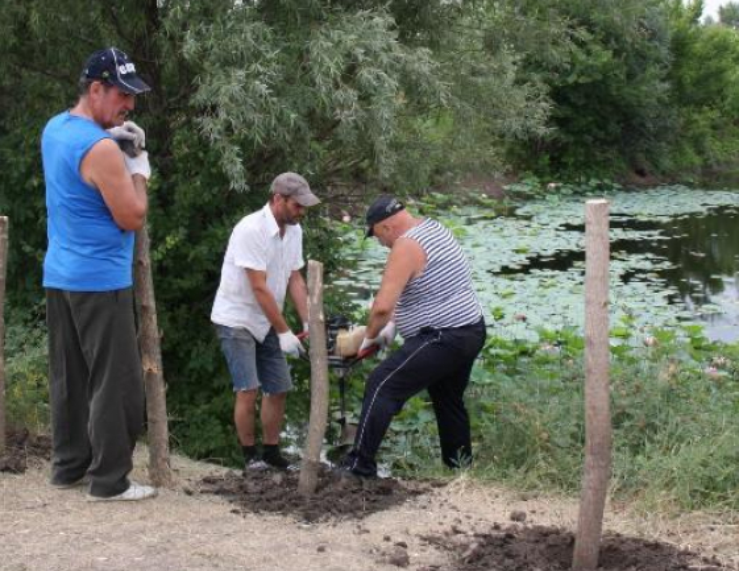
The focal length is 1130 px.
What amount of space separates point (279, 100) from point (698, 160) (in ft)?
80.9

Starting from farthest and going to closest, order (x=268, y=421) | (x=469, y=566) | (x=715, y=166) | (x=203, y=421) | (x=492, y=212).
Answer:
(x=715, y=166) > (x=492, y=212) > (x=203, y=421) > (x=268, y=421) > (x=469, y=566)

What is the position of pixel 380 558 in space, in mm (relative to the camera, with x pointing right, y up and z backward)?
(43, -1094, -4567)

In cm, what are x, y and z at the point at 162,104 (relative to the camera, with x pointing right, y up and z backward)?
(-154, 135, -841)

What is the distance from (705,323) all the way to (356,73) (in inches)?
238

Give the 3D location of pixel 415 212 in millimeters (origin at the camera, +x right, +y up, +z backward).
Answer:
(783, 1231, -19134)

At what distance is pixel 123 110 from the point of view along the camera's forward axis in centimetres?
494

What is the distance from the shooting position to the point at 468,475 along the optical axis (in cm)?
581

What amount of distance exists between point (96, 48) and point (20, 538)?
4706mm

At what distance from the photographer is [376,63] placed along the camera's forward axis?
7.73 m

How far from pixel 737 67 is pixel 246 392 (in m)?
30.4

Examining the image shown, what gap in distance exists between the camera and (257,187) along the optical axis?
8.18m

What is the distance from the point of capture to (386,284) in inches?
229

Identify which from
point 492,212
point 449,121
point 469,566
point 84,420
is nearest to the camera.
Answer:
point 469,566

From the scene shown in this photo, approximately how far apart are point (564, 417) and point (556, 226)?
1335cm

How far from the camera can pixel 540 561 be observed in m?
4.54

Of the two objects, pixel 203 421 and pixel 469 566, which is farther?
pixel 203 421

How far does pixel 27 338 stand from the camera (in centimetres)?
770

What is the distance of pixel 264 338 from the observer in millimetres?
6308

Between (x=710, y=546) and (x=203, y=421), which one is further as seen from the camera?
(x=203, y=421)

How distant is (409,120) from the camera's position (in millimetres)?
9461

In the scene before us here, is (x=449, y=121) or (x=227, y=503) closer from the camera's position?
(x=227, y=503)

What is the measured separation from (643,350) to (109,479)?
190 inches
